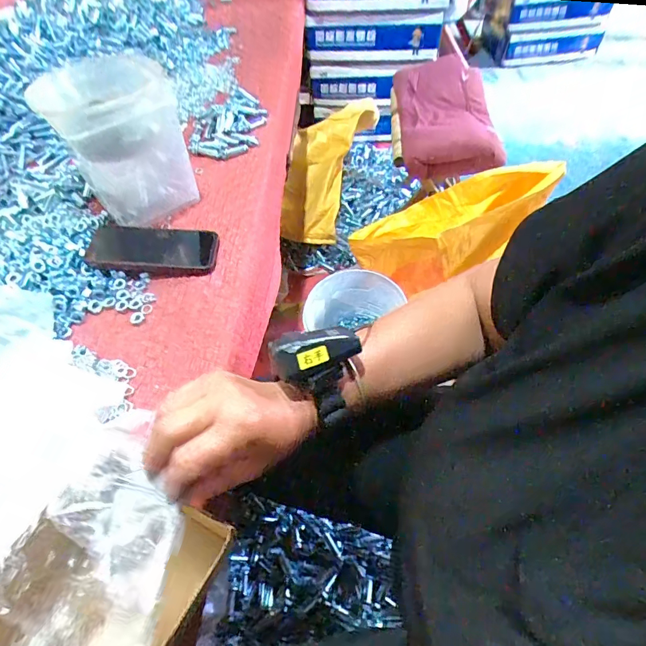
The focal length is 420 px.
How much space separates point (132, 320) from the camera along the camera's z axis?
53.2 centimetres

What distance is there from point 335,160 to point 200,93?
0.430 m

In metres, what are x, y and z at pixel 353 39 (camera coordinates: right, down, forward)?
(0.093, -0.863, 1.288)

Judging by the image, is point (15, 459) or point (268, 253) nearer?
point (15, 459)

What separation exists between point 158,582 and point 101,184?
20.35 inches

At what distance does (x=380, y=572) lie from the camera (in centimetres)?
64.2

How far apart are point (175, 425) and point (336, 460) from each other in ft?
0.447

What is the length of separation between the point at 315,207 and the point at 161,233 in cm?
58.8

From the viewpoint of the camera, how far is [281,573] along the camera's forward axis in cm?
66.2

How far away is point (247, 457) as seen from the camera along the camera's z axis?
1.001ft

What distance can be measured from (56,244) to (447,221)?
2.242ft

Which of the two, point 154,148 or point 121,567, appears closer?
point 121,567

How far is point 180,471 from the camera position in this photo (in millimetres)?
276

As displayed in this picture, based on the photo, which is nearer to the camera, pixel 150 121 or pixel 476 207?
pixel 150 121

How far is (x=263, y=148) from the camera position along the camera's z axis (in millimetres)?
744

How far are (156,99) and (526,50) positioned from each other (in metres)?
1.898

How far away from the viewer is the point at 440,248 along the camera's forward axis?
0.833m

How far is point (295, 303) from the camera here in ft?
3.627

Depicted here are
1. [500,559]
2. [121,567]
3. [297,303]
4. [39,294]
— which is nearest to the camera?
[500,559]

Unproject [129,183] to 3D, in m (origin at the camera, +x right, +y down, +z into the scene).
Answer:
(-0.272, -0.195, 0.594)

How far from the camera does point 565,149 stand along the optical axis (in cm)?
167.4

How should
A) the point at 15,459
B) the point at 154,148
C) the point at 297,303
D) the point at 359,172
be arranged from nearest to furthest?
the point at 15,459 → the point at 154,148 → the point at 297,303 → the point at 359,172

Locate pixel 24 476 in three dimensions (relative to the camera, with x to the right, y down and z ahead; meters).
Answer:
(-0.286, 0.147, 0.406)
